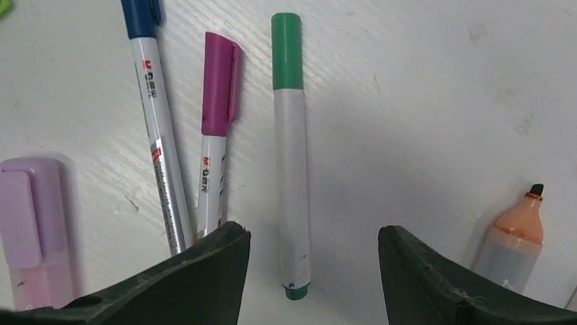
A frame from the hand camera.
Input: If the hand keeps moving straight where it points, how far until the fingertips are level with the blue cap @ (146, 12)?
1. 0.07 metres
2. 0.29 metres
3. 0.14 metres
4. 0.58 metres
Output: 1
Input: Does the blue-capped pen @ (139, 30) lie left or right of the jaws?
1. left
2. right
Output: 1
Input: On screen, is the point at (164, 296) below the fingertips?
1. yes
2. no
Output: 1
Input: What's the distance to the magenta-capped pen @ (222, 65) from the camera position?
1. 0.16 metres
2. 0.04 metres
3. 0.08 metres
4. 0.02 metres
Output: 1
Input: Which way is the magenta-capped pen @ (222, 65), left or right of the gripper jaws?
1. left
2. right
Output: 1
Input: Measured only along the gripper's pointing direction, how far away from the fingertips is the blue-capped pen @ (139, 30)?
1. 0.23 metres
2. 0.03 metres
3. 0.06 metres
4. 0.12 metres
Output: 3
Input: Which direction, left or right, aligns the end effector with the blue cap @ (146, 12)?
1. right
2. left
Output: 2
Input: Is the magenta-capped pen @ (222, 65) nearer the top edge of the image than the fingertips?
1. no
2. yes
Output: 2
